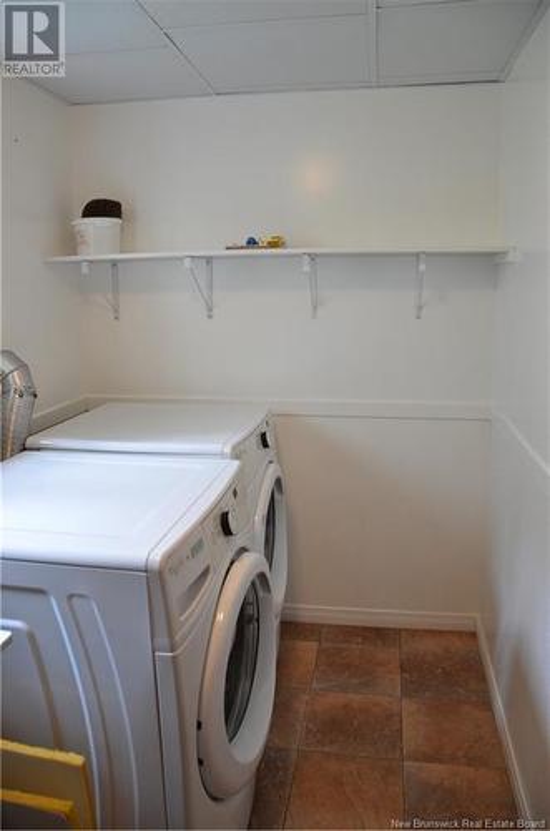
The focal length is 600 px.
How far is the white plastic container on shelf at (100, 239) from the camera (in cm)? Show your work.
Opposite edges: (73, 236), (121, 236)
Physical size ≈ 18.1 cm
Size in pixels = 121 - 73 = 48 px
Distance from the camera = focal length · physical size / size in pixels = 600 · 18.1 / 48 = 226.2 cm
